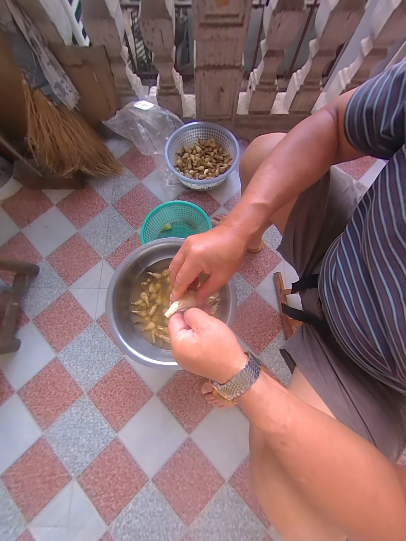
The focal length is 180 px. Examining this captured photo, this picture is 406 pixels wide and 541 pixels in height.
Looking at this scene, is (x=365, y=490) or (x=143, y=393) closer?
(x=365, y=490)

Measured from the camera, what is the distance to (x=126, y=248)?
2.681 feet

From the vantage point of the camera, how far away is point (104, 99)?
0.755 metres

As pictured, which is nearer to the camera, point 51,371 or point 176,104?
point 51,371

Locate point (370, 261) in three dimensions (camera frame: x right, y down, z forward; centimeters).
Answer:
(22.6, -1.2, 24.6)

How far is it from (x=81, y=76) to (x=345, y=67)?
104.6 centimetres

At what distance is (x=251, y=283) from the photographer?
78.6cm

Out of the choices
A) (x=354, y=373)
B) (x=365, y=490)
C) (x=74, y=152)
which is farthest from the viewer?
(x=74, y=152)

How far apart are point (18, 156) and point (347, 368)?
1.237 meters

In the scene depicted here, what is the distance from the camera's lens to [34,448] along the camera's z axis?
0.646 m

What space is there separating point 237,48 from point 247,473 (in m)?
1.477

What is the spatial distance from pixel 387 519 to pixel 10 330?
1.046 m

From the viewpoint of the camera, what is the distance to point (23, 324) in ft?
2.429

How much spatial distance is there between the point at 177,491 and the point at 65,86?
5.025ft

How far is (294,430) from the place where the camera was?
198 mm

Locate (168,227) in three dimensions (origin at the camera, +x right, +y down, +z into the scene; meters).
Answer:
(-0.160, -0.199, 0.840)

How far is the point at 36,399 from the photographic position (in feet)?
2.232

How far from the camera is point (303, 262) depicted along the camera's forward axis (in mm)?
449

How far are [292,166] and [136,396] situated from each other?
0.852m

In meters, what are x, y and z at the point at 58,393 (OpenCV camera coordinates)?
(-0.543, 0.465, 0.686)

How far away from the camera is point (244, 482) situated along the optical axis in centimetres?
63.5

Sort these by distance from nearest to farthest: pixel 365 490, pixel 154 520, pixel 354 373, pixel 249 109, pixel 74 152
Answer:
pixel 365 490 → pixel 354 373 → pixel 154 520 → pixel 74 152 → pixel 249 109

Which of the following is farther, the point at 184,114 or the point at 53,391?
the point at 184,114
